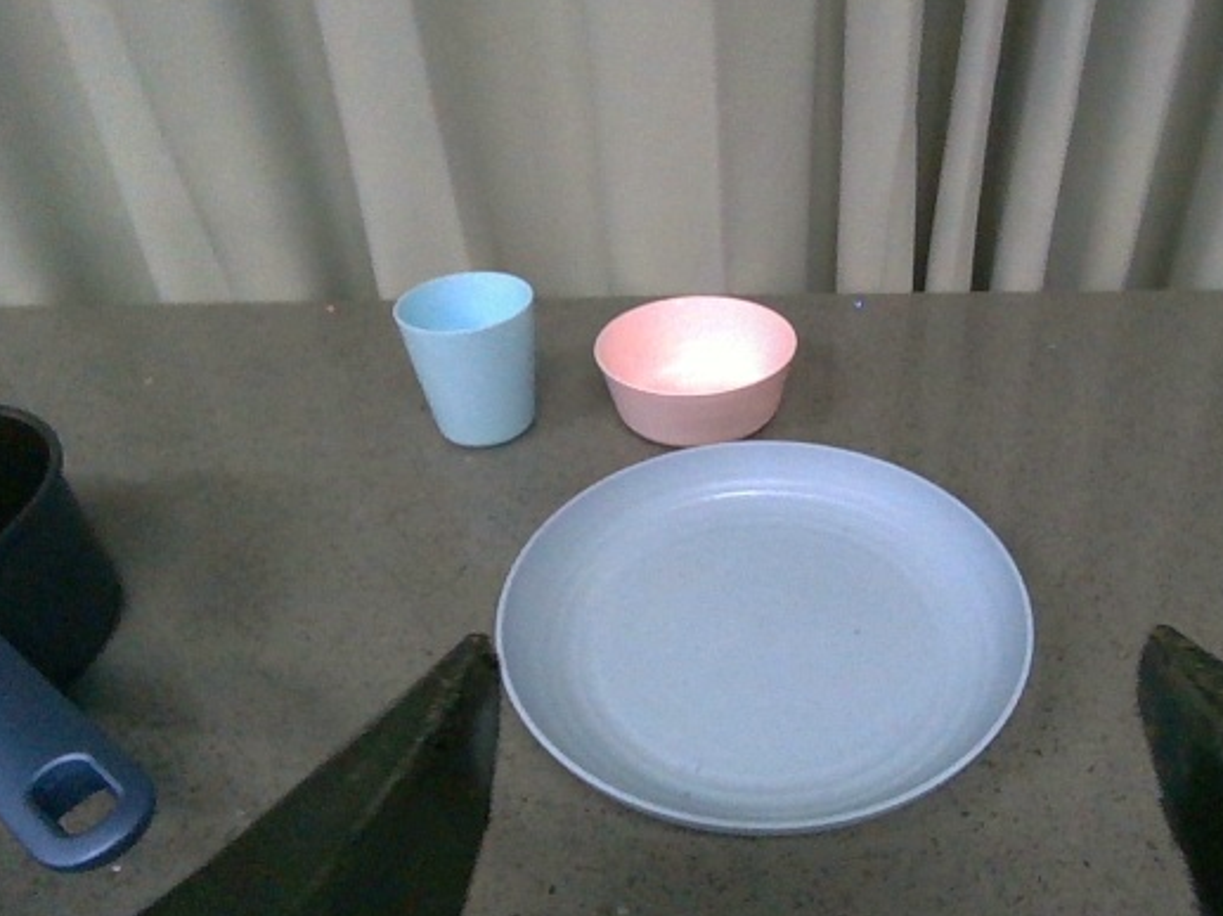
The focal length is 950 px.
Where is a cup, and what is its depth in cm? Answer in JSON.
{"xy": [457, 372], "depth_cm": 51.4}
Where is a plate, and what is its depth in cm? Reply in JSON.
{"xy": [762, 635], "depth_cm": 41.3}
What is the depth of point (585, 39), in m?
0.619
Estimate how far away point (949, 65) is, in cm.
63.1
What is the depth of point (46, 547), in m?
0.386
